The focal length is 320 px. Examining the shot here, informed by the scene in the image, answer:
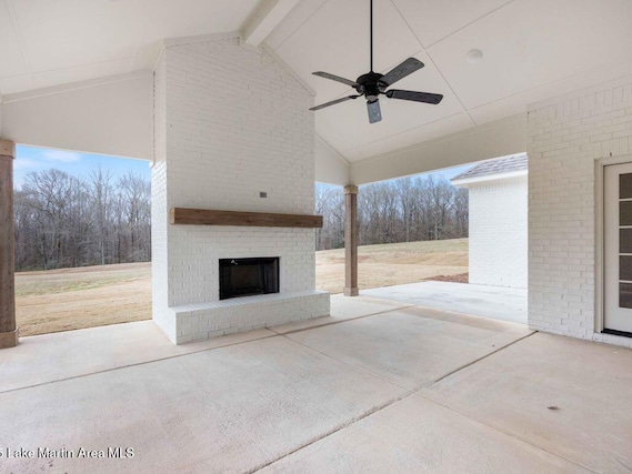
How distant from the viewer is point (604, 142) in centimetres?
364

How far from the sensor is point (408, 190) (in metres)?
13.0

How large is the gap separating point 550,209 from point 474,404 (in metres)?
2.97

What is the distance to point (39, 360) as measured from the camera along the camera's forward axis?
3234mm

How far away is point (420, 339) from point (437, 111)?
3277 mm

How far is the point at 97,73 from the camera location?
400 cm

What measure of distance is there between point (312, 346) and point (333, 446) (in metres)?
1.71

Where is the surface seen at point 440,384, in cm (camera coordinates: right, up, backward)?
(100, -119, -260)

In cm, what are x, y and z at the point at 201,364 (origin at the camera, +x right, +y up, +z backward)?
(-108, -121, -309)

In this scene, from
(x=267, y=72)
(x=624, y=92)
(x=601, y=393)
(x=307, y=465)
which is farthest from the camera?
(x=267, y=72)

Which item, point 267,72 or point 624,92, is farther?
point 267,72

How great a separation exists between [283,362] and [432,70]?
12.8 ft

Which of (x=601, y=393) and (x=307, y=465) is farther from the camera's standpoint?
(x=601, y=393)

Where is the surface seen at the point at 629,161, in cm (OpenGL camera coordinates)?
(345, 83, -355)

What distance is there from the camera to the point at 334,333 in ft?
13.3

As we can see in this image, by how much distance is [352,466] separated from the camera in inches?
65.8

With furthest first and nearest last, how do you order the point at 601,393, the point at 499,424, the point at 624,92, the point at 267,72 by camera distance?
the point at 267,72 > the point at 624,92 > the point at 601,393 > the point at 499,424

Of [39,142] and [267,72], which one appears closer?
[39,142]

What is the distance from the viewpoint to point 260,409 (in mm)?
2262

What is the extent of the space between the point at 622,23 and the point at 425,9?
70.6 inches

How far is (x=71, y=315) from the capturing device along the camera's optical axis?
184 inches

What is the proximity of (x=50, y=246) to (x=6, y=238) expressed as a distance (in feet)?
5.26

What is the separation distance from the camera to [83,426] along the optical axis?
2.07 meters
